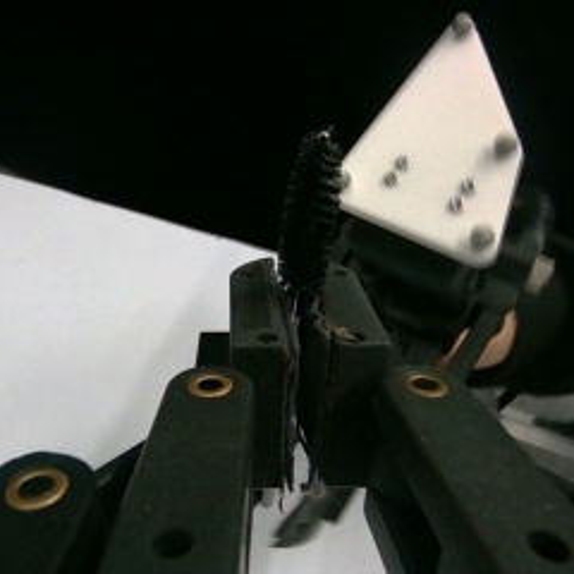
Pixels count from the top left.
Please tell me the depth of the black spiral brush located at (312, 211) as seen from the camera. Round it. Tell me briefly.
The black spiral brush located at (312, 211) sits about 0.09 m away.

Please, the length of the black spiral brush located at (312, 211)? Round it. Tell me briefly.
It's 0.03 m long.

